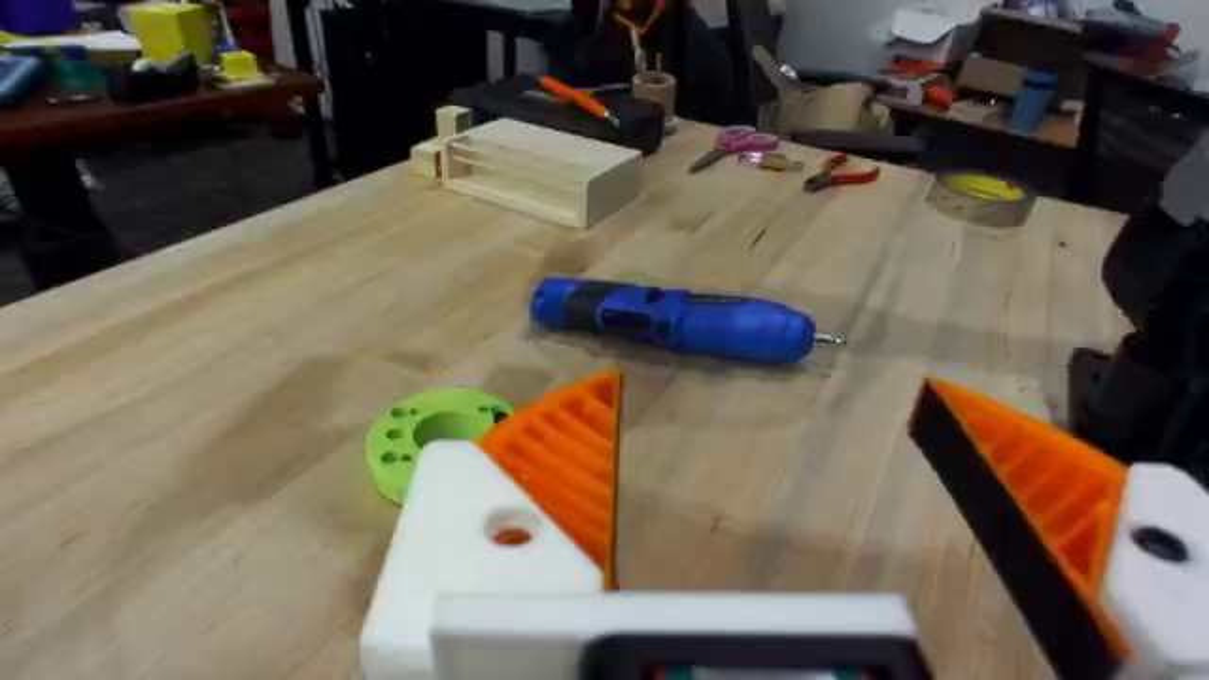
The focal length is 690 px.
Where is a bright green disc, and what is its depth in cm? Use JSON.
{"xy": [439, 414], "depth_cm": 40.5}
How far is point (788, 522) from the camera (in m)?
0.377
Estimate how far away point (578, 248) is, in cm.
64.4
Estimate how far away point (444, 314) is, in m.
0.532
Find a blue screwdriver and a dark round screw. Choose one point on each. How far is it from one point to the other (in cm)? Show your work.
Blue screwdriver: pixel (728, 327), depth ~ 47.7 cm
Dark round screw: pixel (1157, 539), depth ~ 13.5 cm
Difference in the image plane ~ 5.5 cm
Depth difference = 47.7 - 13.5 = 34.2 cm
Total distance = sqrt(difference in the image plane**2 + depth difference**2) = sqrt(5.5**2 + 34.2**2) = 34.6 cm
